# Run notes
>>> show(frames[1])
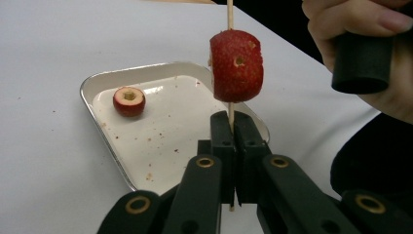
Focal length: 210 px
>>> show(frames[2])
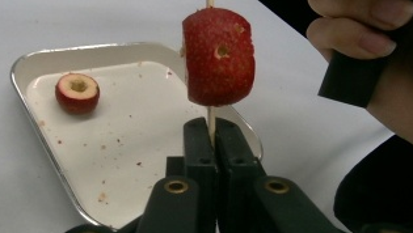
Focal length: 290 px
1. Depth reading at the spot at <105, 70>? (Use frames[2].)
approximately 0.238 meters
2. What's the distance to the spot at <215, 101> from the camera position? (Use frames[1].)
approximately 0.258 meters
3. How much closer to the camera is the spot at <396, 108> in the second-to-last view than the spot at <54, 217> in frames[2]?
0.023 meters
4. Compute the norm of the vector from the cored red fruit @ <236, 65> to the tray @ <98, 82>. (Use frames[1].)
approximately 0.175 meters
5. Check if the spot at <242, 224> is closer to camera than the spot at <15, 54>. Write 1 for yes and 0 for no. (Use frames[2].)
1
